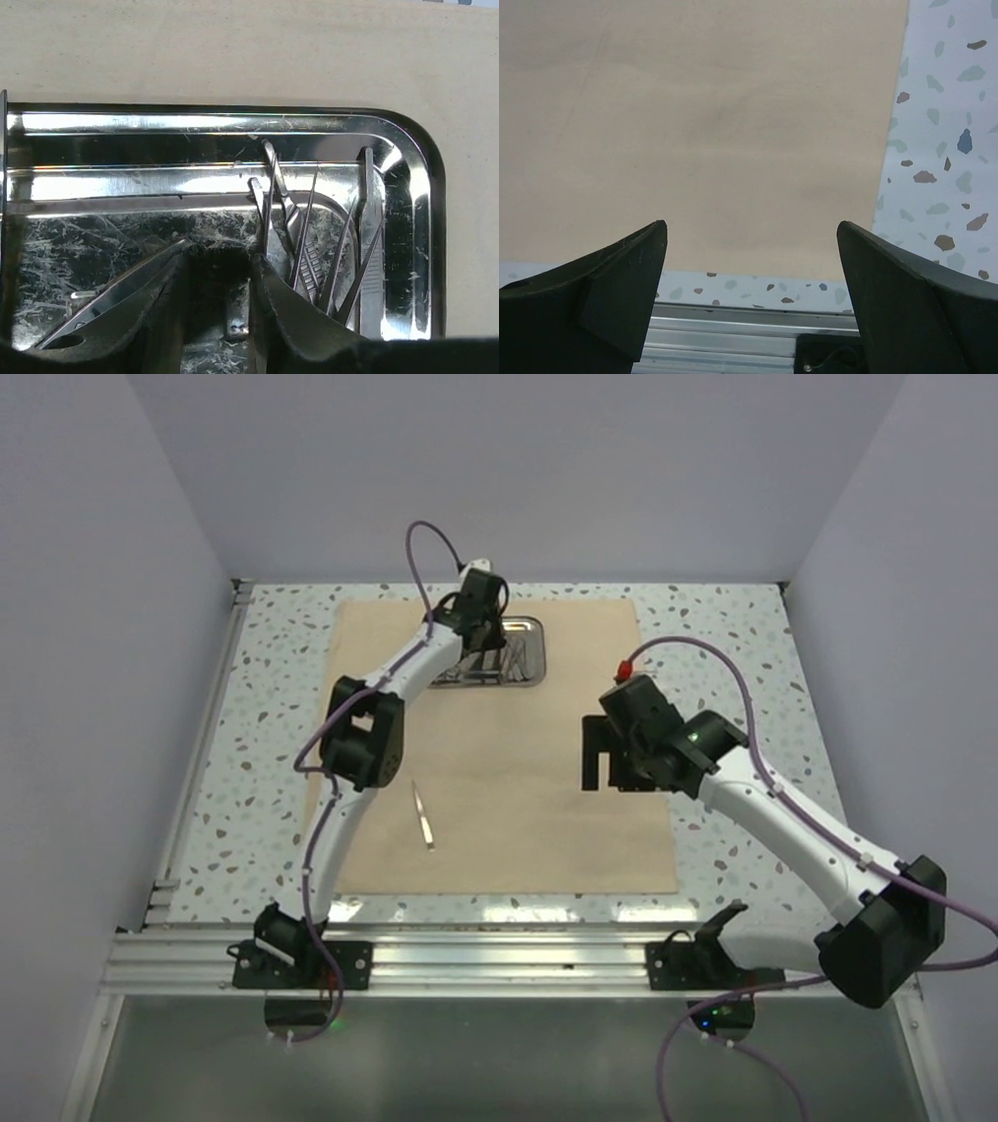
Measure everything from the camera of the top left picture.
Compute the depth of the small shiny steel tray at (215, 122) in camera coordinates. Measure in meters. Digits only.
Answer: 0.150
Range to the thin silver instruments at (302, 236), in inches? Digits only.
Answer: 6.3
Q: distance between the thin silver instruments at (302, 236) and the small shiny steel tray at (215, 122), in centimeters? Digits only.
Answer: 5.9
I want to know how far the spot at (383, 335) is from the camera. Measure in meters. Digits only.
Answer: 0.172
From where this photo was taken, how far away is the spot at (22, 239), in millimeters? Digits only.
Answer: 136
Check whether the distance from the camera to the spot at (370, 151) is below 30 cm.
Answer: Yes
